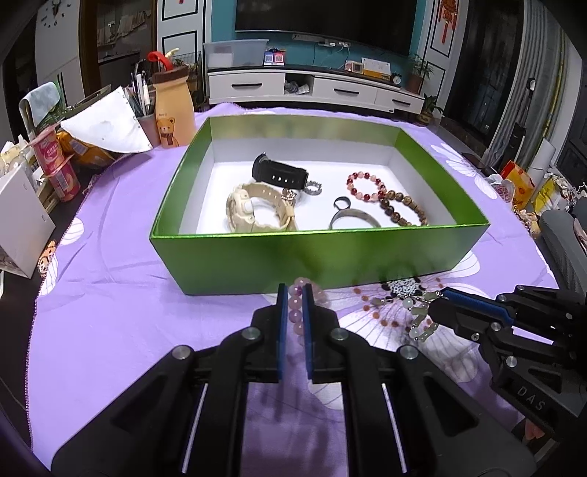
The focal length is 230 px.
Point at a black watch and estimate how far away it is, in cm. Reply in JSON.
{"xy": [279, 173], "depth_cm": 22.8}
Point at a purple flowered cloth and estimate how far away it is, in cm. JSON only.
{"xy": [128, 294], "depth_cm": 15.8}
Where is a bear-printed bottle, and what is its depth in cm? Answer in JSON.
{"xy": [174, 110], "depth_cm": 29.1}
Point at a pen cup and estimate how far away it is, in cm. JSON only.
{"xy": [146, 120], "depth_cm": 29.4}
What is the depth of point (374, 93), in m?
1.667
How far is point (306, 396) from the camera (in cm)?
12.6
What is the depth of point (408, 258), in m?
0.166
